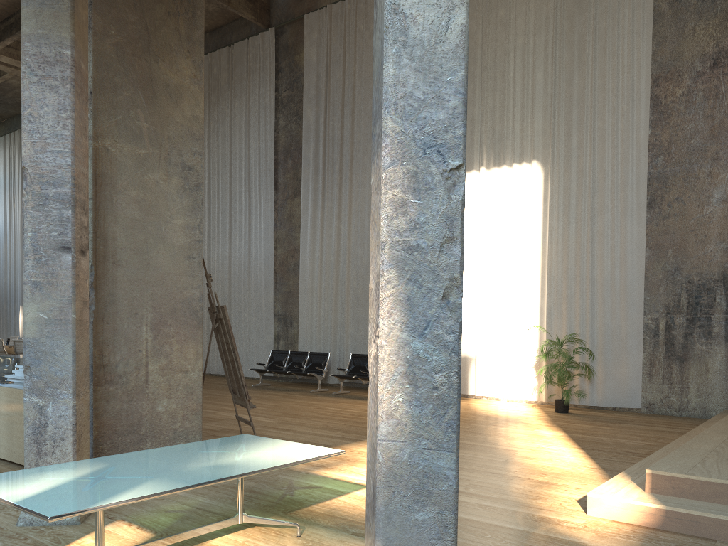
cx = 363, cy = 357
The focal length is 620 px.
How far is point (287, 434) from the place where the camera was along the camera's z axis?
784 cm

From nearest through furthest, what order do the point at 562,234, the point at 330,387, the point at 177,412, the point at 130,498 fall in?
the point at 130,498 < the point at 177,412 < the point at 562,234 < the point at 330,387

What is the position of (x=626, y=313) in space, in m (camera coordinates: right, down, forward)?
(4.38, -0.73, 10.42)

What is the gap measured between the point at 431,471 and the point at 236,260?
14660 millimetres

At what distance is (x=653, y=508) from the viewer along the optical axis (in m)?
4.25

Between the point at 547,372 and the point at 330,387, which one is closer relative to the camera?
the point at 547,372

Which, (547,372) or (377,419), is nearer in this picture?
(377,419)

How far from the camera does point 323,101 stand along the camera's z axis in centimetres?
1428

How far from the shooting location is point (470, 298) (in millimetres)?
12177

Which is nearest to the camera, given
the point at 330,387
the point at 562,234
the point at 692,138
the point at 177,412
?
the point at 177,412

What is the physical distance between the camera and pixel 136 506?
4564 millimetres

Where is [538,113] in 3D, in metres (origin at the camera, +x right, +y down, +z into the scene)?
(3.15, -4.40, 11.26)

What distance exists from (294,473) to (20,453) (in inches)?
99.4

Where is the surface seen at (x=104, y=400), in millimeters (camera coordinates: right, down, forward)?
(-2123, 352, 5104)

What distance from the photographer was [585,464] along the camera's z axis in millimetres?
6281

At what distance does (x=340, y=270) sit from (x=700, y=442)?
964 centimetres

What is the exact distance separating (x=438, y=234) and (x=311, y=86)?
13591mm

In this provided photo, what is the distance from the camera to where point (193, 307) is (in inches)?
227

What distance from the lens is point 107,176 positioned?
5.05 meters

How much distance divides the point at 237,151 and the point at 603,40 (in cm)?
926

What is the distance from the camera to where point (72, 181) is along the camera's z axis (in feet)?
13.3

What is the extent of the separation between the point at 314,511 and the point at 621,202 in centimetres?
841

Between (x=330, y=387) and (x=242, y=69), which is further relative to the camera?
(x=242, y=69)
